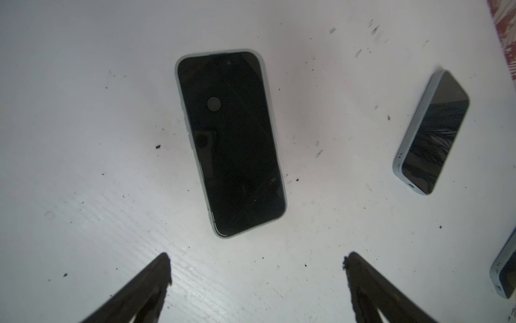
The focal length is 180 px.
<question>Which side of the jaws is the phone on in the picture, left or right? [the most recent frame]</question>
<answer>Right.</answer>
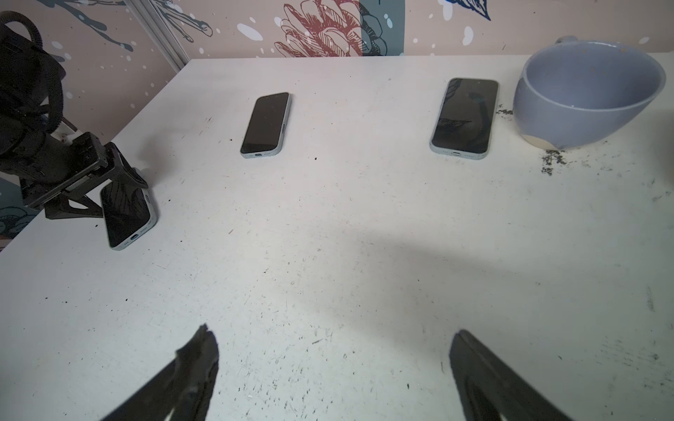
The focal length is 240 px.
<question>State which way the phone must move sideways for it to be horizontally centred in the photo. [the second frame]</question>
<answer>Left.</answer>
